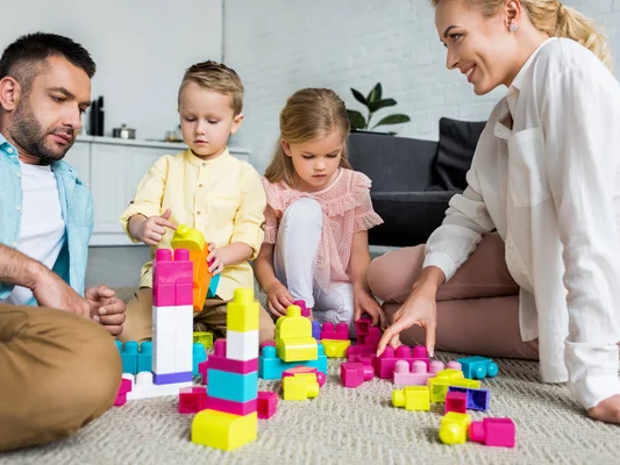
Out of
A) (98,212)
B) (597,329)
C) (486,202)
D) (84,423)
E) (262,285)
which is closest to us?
(84,423)

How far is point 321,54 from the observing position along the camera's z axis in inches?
167

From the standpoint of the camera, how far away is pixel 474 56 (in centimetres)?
118

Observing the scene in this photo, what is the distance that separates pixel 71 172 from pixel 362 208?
2.57 ft

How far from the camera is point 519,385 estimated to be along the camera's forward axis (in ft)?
3.87

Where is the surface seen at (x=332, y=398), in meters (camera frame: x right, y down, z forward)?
(0.04, 0.28, 1.06)

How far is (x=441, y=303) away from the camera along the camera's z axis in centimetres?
149

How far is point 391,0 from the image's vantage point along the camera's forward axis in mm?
3728

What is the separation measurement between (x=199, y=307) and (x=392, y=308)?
1.98 feet

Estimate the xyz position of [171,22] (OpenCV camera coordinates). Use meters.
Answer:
(-1.05, -1.59, 4.73)

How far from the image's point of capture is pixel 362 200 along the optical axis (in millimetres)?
1733

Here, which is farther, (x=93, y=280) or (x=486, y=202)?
(x=93, y=280)

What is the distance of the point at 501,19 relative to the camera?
117 cm

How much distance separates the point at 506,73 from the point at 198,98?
0.70 m

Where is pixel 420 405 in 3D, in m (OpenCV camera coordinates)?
(0.17, 0.27, 1.00)

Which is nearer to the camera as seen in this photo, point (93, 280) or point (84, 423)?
point (84, 423)

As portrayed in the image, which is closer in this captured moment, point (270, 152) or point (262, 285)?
point (262, 285)

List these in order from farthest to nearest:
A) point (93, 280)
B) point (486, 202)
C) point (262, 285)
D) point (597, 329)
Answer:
point (93, 280) → point (262, 285) → point (486, 202) → point (597, 329)

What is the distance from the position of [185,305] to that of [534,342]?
0.80 meters

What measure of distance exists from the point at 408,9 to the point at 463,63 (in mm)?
2612

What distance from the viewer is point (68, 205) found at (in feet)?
4.11

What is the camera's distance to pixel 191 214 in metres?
1.53

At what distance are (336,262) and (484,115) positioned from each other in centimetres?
189
